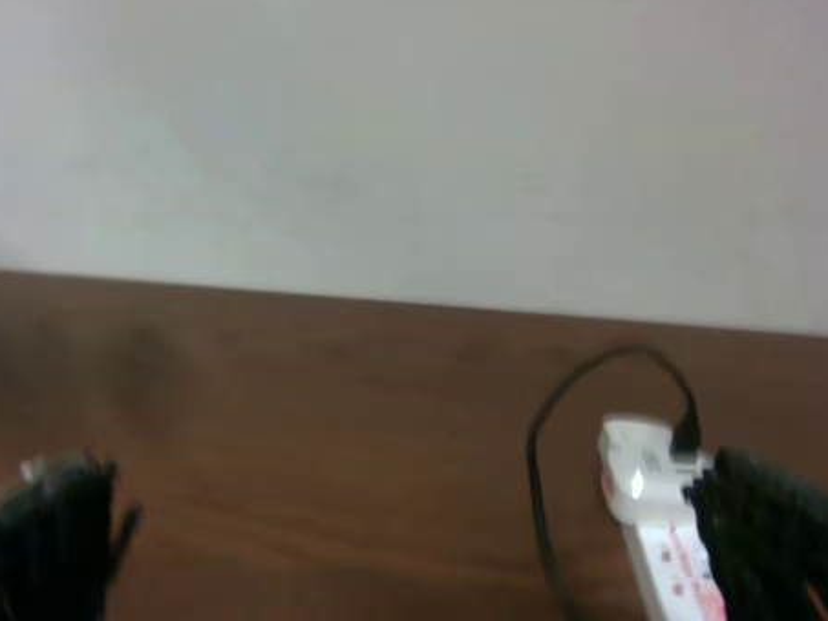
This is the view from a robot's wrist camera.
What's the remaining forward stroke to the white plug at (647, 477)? About 217 millimeters.
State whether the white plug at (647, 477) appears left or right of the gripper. The answer is right.
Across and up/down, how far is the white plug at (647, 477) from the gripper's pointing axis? The gripper should go 158 millimeters to the right and 190 millimeters down.
